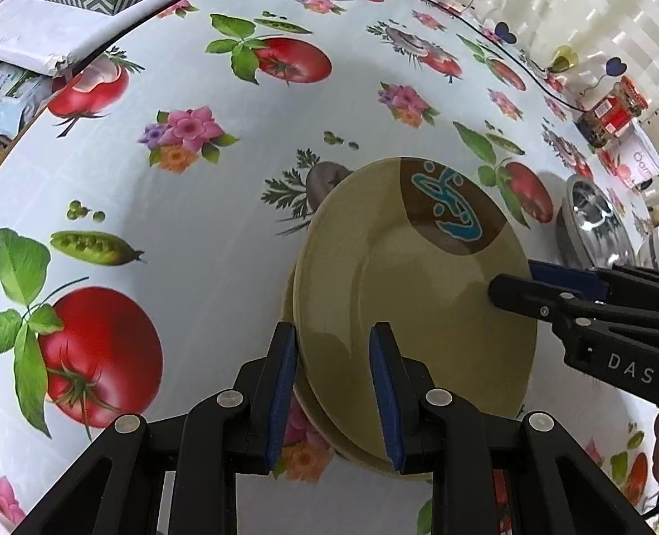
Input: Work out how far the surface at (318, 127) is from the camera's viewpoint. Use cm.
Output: 22.1
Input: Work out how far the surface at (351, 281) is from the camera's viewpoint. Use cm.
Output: 14.6
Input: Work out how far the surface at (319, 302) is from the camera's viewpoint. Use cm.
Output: 13.2
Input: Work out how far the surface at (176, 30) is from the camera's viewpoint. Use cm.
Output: 21.8
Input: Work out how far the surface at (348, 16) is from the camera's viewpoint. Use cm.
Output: 30.5
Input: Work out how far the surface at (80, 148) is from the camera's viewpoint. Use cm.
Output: 15.9
